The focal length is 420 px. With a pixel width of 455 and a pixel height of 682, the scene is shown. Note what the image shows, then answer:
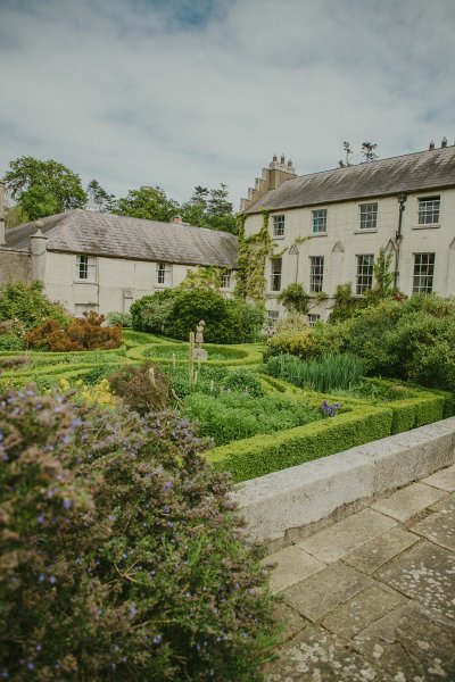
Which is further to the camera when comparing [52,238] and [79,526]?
[52,238]

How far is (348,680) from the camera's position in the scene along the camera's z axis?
7.72 ft

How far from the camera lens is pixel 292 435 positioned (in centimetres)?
475

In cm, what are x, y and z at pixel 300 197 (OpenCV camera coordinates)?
(445, -873, 2547)

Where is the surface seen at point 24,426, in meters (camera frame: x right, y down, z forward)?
(-0.80, 0.34, 1.65)

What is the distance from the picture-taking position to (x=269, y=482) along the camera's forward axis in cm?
378

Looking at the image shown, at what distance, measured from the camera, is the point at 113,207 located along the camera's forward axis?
7106 centimetres

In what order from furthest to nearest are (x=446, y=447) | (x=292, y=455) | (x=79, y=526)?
(x=446, y=447)
(x=292, y=455)
(x=79, y=526)

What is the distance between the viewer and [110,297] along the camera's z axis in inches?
936

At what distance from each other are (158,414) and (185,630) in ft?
4.17

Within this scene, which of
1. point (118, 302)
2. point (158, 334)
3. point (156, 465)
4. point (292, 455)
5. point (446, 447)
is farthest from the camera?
point (118, 302)

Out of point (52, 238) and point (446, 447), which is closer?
point (446, 447)

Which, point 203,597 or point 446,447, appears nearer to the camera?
point 203,597

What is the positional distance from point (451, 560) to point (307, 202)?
23276mm

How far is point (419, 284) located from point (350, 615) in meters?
19.9

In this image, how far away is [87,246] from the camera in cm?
2280

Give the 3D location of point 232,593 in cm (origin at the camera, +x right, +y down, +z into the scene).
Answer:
(3, 135, 224)

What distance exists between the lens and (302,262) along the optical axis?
982 inches

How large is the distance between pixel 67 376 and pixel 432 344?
6.90 m

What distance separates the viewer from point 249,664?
2.12m

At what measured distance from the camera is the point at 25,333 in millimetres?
12438

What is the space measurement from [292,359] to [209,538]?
6.48 m

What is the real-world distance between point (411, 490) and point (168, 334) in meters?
14.2
